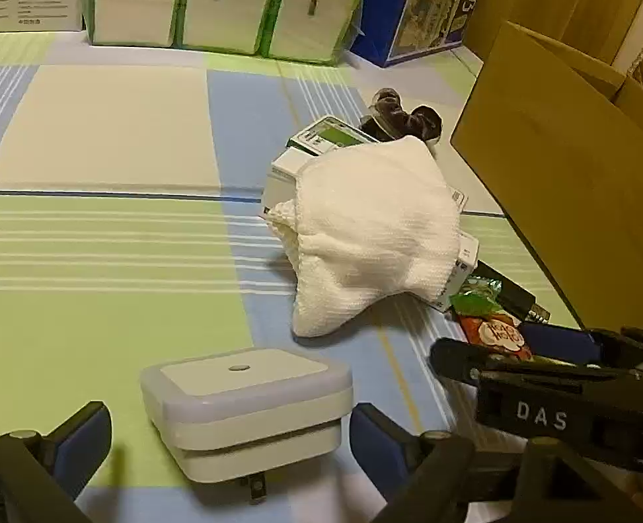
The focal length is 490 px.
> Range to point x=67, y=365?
It's about 0.187 meters away.
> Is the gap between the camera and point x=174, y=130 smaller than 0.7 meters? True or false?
True
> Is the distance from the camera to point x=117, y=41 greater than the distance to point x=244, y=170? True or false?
True
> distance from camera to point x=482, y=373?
Roughly 0.191 meters from the viewpoint.
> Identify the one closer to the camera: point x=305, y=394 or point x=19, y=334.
Point x=305, y=394 is nearer.
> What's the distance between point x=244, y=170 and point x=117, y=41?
About 0.211 meters apart.
